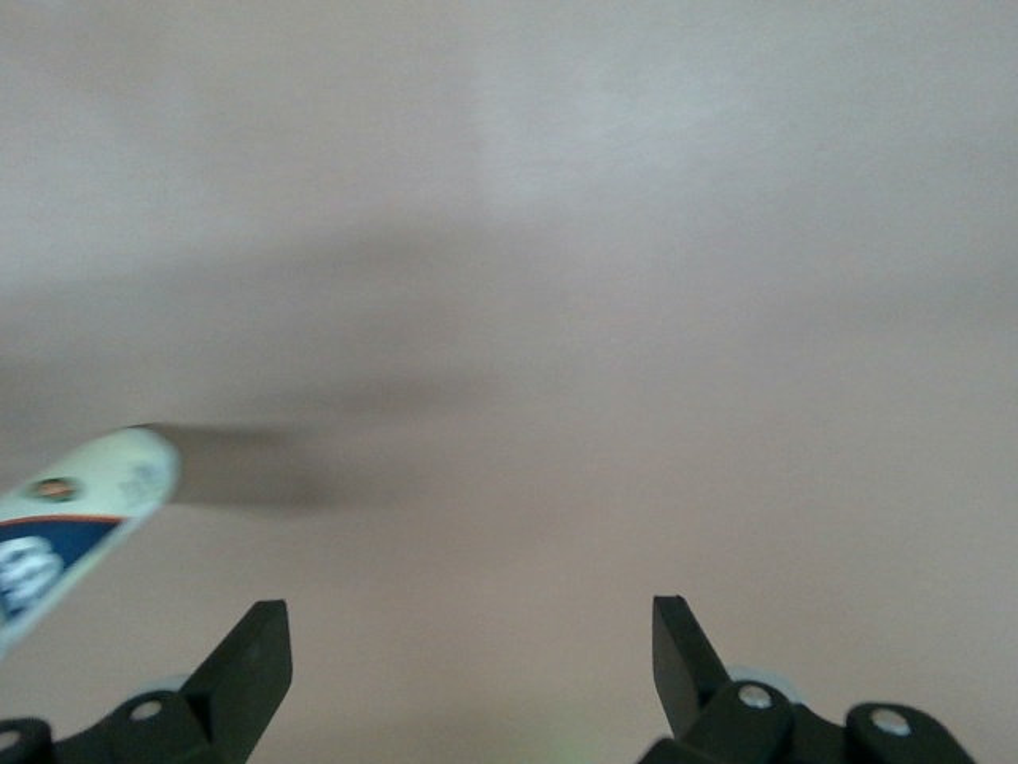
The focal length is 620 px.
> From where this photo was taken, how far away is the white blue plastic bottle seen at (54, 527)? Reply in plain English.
It's 38.3 cm away.
